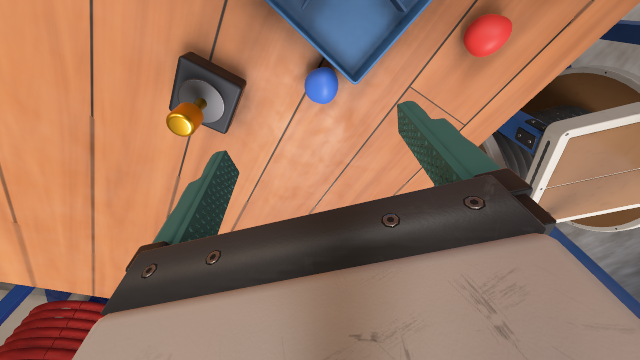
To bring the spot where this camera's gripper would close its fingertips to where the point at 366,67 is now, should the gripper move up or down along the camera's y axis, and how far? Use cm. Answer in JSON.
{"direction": "up", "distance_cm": 8.6}

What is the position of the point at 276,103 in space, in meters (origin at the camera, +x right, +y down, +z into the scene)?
(-0.050, -0.089, 0.266)

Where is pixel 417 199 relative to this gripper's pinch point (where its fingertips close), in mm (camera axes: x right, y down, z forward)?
(32, 31, -88)

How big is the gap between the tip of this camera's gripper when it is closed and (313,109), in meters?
0.136

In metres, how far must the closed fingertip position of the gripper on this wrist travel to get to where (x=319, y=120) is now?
0.140

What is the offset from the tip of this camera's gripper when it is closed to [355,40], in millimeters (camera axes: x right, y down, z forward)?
(41, -113, 77)

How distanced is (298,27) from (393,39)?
3.42 inches

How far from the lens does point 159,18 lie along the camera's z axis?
0.211 meters

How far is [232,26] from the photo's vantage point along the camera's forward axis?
0.716ft

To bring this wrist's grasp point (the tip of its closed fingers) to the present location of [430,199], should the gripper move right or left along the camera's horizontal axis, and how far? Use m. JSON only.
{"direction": "right", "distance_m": 0.035}

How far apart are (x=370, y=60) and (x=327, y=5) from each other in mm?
62

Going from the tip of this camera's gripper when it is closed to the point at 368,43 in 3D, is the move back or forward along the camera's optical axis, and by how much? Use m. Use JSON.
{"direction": "forward", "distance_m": 0.080}

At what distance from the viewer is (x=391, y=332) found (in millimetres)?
41

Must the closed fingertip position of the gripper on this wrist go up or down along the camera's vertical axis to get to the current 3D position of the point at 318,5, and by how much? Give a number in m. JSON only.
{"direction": "up", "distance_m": 0.133}

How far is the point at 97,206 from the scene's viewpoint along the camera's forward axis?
0.348m

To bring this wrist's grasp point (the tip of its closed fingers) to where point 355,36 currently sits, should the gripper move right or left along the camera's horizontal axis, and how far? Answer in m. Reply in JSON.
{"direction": "right", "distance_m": 0.040}

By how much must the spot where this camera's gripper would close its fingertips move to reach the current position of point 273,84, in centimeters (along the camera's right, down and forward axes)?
(-4.6, -8.0, 10.3)

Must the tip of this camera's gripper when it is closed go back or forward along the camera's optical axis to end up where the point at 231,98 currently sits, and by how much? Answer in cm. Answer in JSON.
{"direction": "forward", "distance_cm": 8.2}

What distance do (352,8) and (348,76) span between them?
0.058 m

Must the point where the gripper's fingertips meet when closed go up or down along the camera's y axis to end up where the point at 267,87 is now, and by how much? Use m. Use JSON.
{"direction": "up", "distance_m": 0.077}
